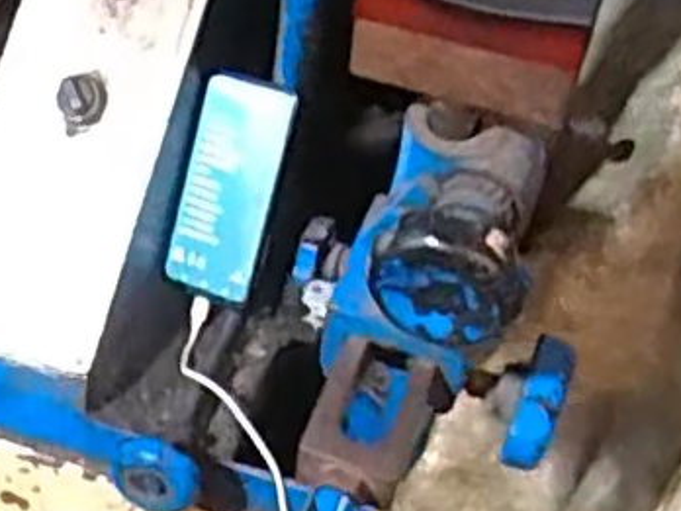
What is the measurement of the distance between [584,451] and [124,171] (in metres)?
0.35

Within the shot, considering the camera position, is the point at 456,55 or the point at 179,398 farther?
the point at 179,398

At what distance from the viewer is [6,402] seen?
817 mm

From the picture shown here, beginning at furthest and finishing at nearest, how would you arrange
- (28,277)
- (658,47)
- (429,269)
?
1. (28,277)
2. (658,47)
3. (429,269)

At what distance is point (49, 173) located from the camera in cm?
81.5

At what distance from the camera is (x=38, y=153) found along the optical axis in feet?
2.67

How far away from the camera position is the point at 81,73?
0.82 meters

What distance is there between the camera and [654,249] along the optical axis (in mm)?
712

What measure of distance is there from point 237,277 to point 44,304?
0.461 feet

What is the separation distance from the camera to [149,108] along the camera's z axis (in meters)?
0.81

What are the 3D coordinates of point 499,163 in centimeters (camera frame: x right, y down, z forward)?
(6.0, -3.5, 46.2)

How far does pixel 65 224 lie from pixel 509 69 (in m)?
0.46

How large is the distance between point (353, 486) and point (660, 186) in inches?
12.76

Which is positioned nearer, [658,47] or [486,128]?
[486,128]

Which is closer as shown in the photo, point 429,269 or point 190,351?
point 429,269

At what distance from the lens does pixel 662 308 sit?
72.6 cm

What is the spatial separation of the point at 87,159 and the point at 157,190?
7.4 cm

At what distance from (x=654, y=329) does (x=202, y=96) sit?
1.139 ft

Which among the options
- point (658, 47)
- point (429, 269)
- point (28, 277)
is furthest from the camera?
point (28, 277)

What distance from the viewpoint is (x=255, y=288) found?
0.87 meters

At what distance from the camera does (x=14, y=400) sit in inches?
31.94

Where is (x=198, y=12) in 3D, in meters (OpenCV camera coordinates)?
(-0.096, -0.164, 0.818)

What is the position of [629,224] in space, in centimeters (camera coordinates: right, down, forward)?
(16.5, -1.8, 70.7)
